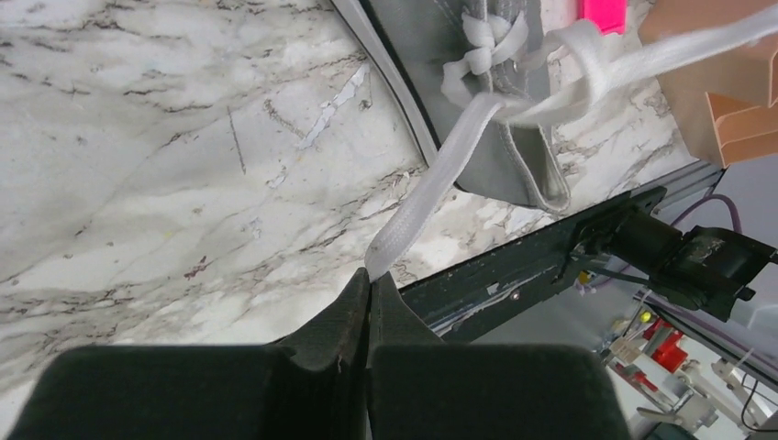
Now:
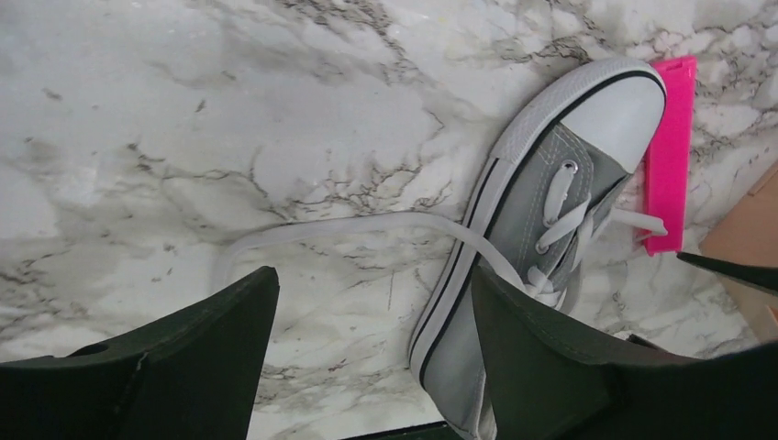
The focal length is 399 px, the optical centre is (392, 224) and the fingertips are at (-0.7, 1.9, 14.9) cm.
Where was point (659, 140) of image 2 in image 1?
out of view
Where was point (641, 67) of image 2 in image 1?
out of view
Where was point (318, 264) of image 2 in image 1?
[79, 113]
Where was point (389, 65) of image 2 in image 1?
out of view
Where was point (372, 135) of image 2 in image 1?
out of view
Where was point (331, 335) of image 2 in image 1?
[164, 227]
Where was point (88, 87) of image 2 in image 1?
out of view
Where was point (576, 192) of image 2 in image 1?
out of view
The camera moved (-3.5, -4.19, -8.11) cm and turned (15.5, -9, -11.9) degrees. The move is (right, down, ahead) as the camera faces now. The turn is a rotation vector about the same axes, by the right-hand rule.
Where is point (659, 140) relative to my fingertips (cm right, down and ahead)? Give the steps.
Match in image 1: out of view, so can't triangulate
Estimated depth ≈ 28.1 cm
Right of the camera ≈ 19.0 cm
Down from the camera ≈ -6.0 cm
From the fingertips = (right, down, depth) - fingertips = (19.0, -6.0, 28.1) - (-0.7, 1.9, 14.9) = (19.7, -7.9, 13.2) cm
Between the fingers? no
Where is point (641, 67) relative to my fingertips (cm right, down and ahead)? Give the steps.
Match in image 1: out of view, so can't triangulate
Estimated depth ≈ 21.7 cm
Right of the camera ≈ 13.7 cm
Down from the camera ≈ -8.7 cm
From the fingertips = (right, down, depth) - fingertips = (13.7, -8.7, 21.7) - (-0.7, 1.9, 14.9) = (14.4, -10.6, 6.8) cm
Between the fingers? no
